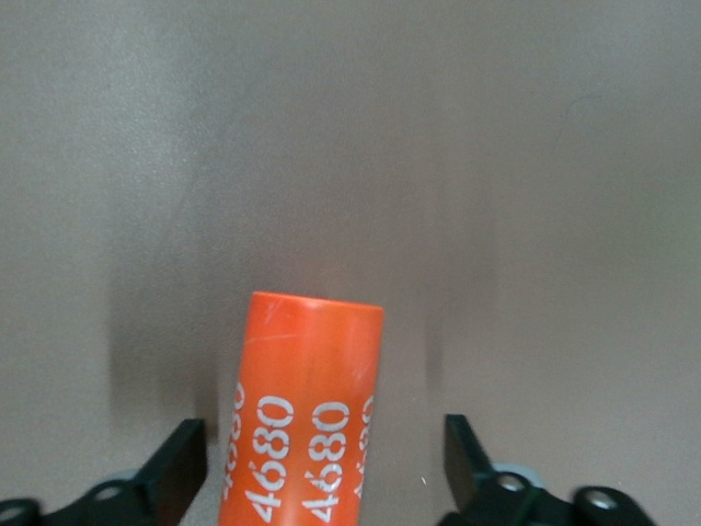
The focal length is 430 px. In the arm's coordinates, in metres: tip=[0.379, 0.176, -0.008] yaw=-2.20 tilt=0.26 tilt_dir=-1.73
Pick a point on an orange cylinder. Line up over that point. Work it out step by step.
Orange cylinder: pixel (305, 388)
Where the gripper would land: (327, 428)
Gap right in the picture ≈ -0.013 m
Gap up in the picture ≈ 0.025 m
Picture right, in the arm's axes = (cos(yaw), sin(yaw)) = (cos(-2.20), sin(-2.20)) = (-0.589, -0.808)
Picture up, in the arm's axes = (-sin(yaw), cos(yaw)) = (0.808, -0.589)
Move = gap right * picture right + gap up * picture up = -0.013 * (-0.589, -0.808) + 0.025 * (0.808, -0.589) = (0.028, -0.004) m
New position = tip + move = (0.379, 0.176) + (0.028, -0.004) = (0.407, 0.172) m
Length of the move = sqrt(0.028^2 + (-0.004)^2) = 0.028 m
Lined up before moving (within 0.02 m)? 0.028 >= 0.02, so no
